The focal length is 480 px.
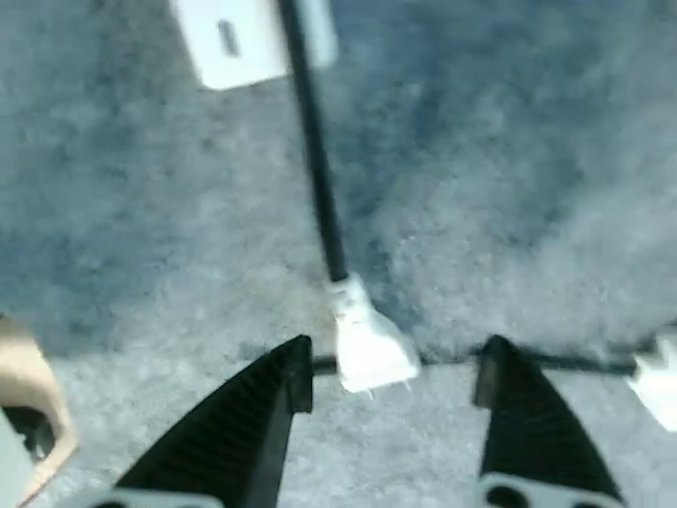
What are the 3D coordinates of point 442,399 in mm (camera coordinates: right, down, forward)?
(32, 51, 169)

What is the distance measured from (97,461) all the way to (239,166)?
12.1 centimetres

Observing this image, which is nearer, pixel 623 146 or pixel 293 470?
pixel 623 146

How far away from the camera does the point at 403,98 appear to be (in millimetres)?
122

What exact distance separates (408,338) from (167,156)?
0.296 ft

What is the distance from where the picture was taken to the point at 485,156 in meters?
0.130

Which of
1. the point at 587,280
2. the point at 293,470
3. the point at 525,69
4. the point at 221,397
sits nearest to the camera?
the point at 221,397

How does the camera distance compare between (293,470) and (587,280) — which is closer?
(587,280)

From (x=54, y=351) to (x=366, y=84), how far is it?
12.3cm

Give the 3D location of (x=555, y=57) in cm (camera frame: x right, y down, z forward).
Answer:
(5.2, -5.0, 12.1)

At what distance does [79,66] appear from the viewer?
11.2 centimetres

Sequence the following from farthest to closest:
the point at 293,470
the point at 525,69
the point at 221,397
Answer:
the point at 293,470 > the point at 525,69 > the point at 221,397

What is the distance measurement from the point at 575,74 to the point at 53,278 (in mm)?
152

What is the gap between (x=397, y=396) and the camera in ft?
0.547

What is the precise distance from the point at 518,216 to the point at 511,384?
0.055m

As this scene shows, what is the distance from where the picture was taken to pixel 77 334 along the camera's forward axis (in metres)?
0.145

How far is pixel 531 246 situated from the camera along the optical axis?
0.472ft

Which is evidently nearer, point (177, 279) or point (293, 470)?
point (177, 279)

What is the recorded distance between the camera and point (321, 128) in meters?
0.124

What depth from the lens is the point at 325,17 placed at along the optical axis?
0.369 feet

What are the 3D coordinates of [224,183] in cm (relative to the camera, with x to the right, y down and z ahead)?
(-3.4, -1.9, 12.7)

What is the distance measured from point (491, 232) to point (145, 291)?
103 millimetres

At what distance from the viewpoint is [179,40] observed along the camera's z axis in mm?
112
